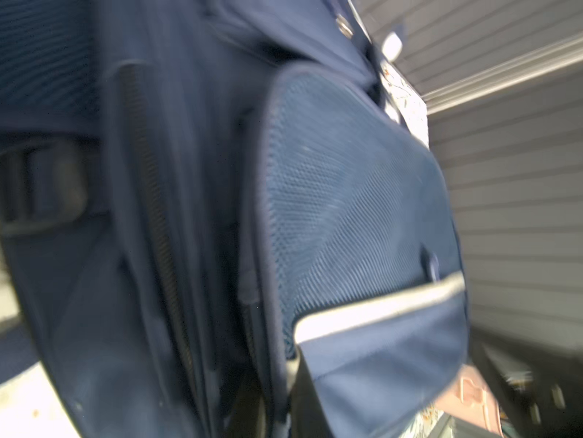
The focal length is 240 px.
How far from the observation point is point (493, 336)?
0.203 meters

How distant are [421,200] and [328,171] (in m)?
0.115

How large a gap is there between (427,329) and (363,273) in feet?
0.248

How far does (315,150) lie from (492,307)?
71.3 centimetres

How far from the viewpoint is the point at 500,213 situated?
595 mm

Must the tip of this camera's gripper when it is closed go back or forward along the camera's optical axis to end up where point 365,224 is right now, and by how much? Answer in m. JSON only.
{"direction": "forward", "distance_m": 0.027}

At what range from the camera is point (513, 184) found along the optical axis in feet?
1.912

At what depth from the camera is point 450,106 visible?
26.48 inches

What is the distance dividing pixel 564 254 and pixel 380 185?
2.081 ft

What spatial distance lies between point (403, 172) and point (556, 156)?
60.8 centimetres

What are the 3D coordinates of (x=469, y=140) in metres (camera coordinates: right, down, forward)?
(0.441, -0.183, 0.642)

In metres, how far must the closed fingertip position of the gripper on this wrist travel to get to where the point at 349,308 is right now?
0.040

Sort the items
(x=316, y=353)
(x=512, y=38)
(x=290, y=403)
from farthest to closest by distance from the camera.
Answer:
(x=512, y=38) → (x=316, y=353) → (x=290, y=403)

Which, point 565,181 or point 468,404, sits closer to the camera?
point 468,404

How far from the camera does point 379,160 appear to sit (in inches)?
5.34

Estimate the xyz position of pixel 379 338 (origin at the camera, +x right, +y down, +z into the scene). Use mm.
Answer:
(44, 56, 126)

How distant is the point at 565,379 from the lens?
178 millimetres

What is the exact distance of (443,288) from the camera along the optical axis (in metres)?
0.183

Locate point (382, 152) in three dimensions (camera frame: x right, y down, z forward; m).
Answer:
(0.050, -0.034, 0.139)

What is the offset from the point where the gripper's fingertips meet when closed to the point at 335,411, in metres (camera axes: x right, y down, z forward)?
(0.026, 0.027, 0.014)

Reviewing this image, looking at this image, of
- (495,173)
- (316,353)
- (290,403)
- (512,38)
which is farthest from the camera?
(495,173)

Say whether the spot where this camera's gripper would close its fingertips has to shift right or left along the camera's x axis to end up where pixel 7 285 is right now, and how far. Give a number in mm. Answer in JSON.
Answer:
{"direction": "left", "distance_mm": 141}

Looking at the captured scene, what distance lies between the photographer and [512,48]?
0.532 m

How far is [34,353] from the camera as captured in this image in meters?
0.118

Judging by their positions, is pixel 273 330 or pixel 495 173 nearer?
pixel 273 330

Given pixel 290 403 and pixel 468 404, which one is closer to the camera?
pixel 290 403
